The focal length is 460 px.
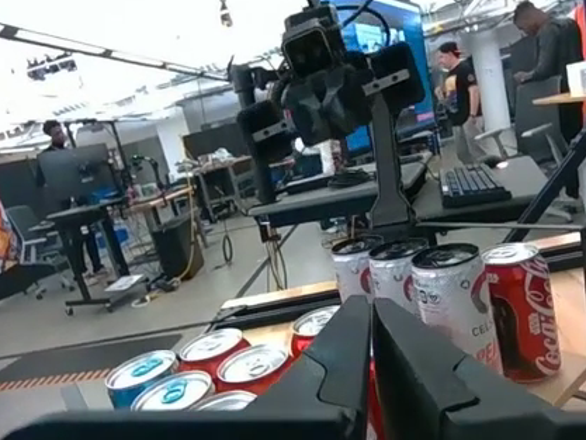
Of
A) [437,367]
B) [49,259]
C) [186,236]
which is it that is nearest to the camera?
[437,367]

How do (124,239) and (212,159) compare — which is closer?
(124,239)

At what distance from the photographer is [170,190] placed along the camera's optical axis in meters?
5.296

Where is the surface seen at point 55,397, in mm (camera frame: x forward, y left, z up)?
(2755, 1401, -1051)

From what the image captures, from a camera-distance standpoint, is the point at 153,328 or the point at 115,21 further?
the point at 115,21

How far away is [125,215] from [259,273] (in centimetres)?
163.1

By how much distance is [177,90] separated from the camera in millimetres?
5394

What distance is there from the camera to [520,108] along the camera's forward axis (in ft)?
11.082

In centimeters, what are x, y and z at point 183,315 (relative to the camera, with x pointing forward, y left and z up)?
(359.1, 84.5, -74.7)

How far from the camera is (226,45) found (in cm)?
516.8

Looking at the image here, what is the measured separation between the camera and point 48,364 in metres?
3.284

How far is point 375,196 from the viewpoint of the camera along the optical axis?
1.145m

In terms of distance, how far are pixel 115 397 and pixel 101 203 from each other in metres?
4.288

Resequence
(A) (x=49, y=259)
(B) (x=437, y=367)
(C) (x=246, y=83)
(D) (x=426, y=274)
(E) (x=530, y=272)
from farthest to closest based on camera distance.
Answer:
(A) (x=49, y=259)
(C) (x=246, y=83)
(E) (x=530, y=272)
(D) (x=426, y=274)
(B) (x=437, y=367)

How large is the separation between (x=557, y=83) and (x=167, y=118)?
404.5 cm

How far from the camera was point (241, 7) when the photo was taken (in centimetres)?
503.3

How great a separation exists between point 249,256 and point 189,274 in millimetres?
630

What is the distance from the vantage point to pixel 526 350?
39.4 centimetres

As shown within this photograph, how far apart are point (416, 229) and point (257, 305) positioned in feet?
1.148

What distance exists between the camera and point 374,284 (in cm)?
39.4

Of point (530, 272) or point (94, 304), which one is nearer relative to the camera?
point (530, 272)

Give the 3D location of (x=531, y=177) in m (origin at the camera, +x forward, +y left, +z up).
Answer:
(1.139, -0.621, 0.110)
